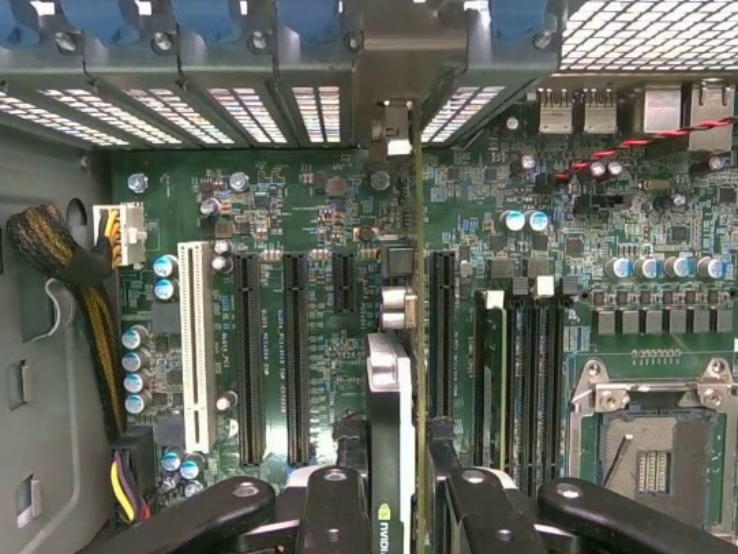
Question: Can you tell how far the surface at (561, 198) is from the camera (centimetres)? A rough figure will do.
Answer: 23 cm

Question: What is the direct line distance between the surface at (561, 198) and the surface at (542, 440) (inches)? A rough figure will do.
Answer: 4 in

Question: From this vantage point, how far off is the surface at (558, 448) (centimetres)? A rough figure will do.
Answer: 24 cm

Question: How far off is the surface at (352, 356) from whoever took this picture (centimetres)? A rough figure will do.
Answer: 23 cm

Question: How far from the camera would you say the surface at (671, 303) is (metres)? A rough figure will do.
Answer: 0.23 m

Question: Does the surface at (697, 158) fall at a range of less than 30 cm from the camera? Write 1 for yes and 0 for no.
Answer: 1

